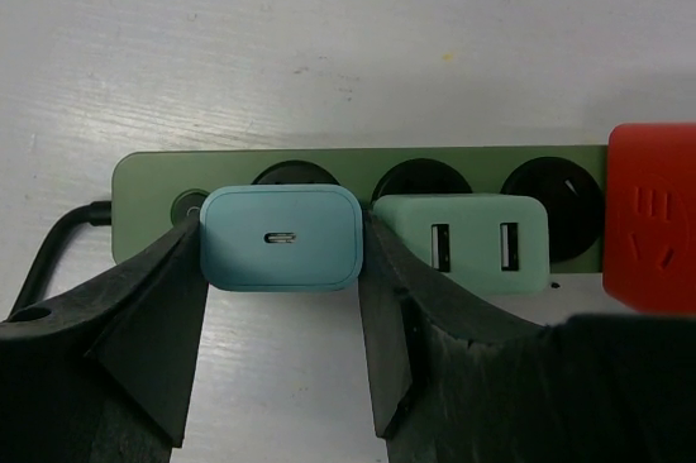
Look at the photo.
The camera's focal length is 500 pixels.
1. If I slice the image with a vertical cut through the gripper, which piece, left or right, would not contain the plug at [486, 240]?
Left.
2. Would panning the wrist camera slightly left bring the plug nearer the image centre?
No.
3. To slide the green power strip until it touches the teal charger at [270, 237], which way, right or left, must the green power strip be pushed as seen in the image?
Right.
4. Would the green power strip survive a crop that discards everything to the left of the gripper?
No.
